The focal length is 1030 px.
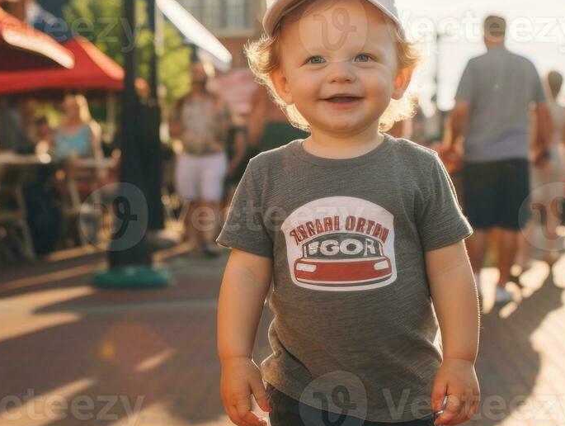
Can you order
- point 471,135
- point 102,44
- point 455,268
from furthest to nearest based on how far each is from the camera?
point 102,44 > point 471,135 > point 455,268

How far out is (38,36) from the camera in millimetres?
11187

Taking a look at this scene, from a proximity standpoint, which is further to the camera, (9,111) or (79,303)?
(9,111)

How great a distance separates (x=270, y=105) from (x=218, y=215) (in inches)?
316

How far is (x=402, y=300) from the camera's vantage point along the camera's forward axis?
200cm

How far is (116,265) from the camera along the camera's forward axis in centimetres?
884

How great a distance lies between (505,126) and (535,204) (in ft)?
11.0

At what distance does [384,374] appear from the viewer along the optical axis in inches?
78.2

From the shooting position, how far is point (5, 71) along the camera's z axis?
11918 millimetres

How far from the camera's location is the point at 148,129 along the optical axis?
33.6 ft

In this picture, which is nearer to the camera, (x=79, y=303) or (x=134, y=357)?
(x=134, y=357)

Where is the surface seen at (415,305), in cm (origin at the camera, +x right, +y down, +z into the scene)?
(26, 18, 202)

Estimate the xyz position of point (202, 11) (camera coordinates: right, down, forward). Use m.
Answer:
(-4.18, -10.57, 54.52)

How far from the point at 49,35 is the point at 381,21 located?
52.6ft

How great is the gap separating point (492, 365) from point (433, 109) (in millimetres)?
37463

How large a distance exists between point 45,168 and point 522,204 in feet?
22.4

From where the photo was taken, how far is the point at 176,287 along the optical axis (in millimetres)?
8712

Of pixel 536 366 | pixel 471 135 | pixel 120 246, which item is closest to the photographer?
pixel 536 366

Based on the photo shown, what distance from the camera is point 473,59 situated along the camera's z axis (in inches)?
284

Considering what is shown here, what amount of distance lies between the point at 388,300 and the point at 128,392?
119 inches

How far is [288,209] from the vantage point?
204cm

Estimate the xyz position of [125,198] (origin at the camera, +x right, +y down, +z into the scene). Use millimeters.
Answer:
(-1317, -120, 8726)

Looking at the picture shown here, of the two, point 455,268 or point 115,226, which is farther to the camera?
point 115,226
